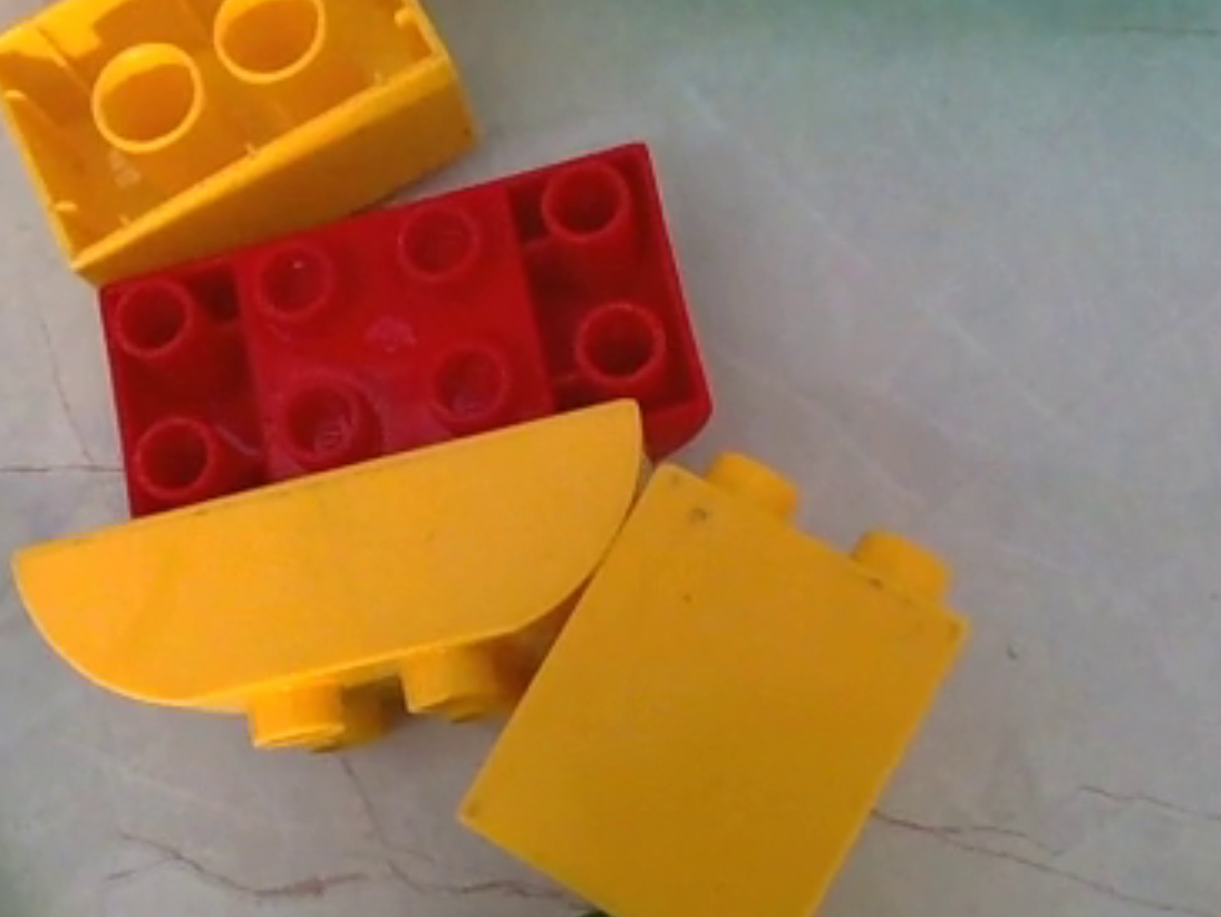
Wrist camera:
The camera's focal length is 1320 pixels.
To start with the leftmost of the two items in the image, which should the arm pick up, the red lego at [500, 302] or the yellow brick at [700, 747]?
the red lego
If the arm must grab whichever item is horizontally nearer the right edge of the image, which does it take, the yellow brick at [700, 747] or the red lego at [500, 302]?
the yellow brick
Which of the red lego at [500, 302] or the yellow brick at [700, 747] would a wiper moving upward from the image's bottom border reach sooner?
the yellow brick
